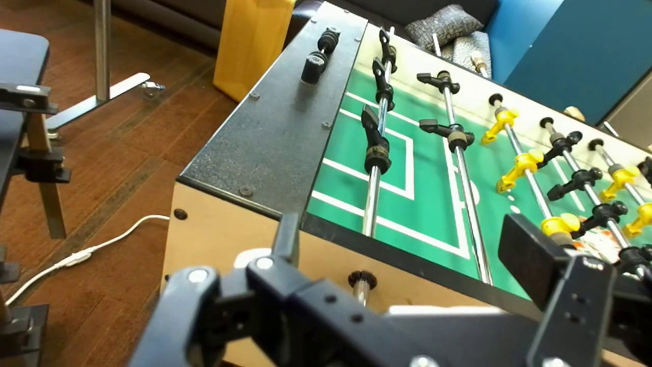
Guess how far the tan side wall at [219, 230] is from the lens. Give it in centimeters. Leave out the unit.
36.9

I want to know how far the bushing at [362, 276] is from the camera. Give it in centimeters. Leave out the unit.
36.4

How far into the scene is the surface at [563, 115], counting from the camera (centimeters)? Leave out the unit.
102.1

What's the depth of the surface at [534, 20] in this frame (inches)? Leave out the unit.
82.4

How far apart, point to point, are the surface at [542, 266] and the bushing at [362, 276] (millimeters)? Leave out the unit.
246

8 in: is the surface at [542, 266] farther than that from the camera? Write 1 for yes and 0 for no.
0

